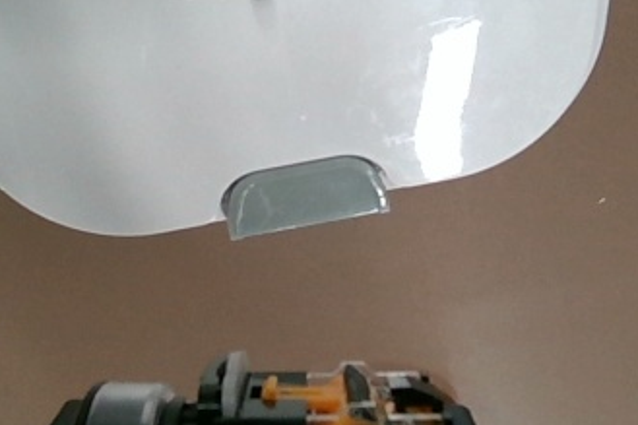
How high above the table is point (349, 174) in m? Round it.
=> 0.15
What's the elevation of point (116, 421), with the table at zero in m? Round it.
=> 0.29
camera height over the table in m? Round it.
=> 0.38
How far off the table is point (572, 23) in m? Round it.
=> 0.15
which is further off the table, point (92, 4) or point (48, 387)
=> point (92, 4)
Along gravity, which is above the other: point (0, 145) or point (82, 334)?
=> point (0, 145)
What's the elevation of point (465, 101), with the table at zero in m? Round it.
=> 0.15
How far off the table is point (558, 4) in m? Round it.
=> 0.15
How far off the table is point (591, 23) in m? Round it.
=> 0.15
